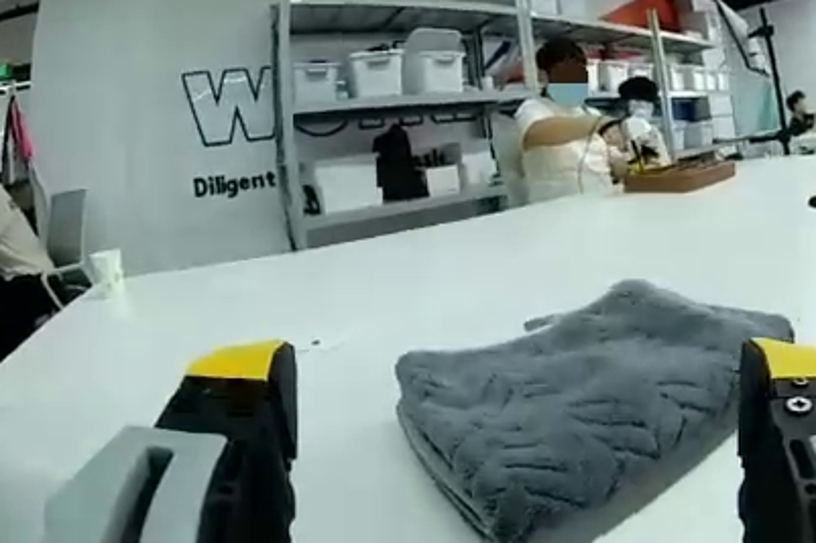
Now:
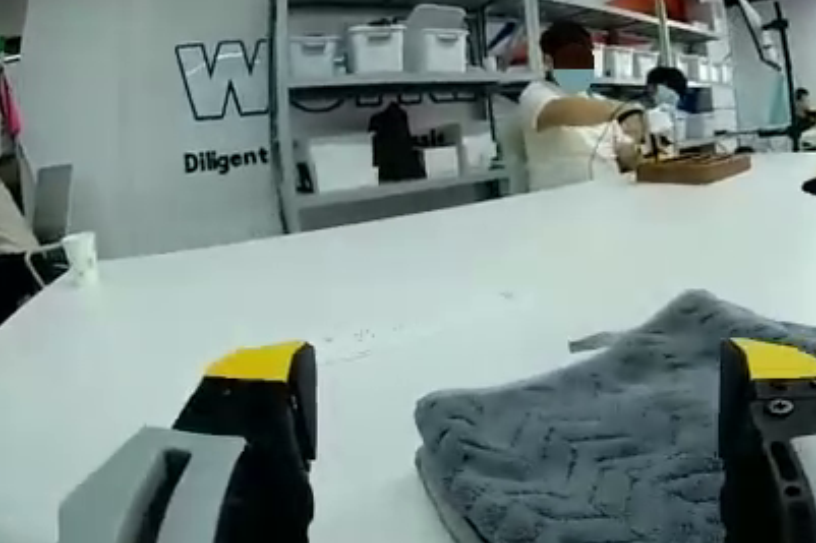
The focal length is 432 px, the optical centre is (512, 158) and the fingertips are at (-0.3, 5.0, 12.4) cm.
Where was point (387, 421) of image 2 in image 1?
[376, 386]
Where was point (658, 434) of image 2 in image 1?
[573, 380]
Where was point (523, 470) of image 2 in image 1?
[470, 403]
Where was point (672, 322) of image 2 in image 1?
[609, 304]
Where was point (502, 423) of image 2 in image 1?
[459, 373]
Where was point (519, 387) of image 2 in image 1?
[476, 351]
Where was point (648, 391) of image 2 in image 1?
[576, 353]
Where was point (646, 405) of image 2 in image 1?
[569, 361]
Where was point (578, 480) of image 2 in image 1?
[508, 409]
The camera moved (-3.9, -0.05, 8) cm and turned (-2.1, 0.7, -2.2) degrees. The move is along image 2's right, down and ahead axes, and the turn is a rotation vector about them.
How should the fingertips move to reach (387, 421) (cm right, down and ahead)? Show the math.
Same point in image 1: (376, 386)
Lens distortion: too large to triangulate
Depth by eye ≈ 24.0 cm
Right of the camera ≈ -8.3 cm
Down from the camera ≈ 17.5 cm
Offset = (right, down, depth) - fingertips = (-8.3, 17.5, 24.0) - (-0.3, 5.0, 12.4) = (-8.0, 12.5, 11.6) cm
Between the fingers? no
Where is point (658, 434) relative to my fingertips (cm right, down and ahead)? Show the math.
Same point in image 1: (573, 380)
Lens distortion: too large to triangulate
Depth by eye ≈ 16.6 cm
Right of the camera ≈ 6.9 cm
Down from the camera ≈ 13.1 cm
Offset = (right, down, depth) - fingertips = (6.9, 13.1, 16.6) - (-0.3, 5.0, 12.4) = (7.2, 8.1, 4.2) cm
Between the fingers? no
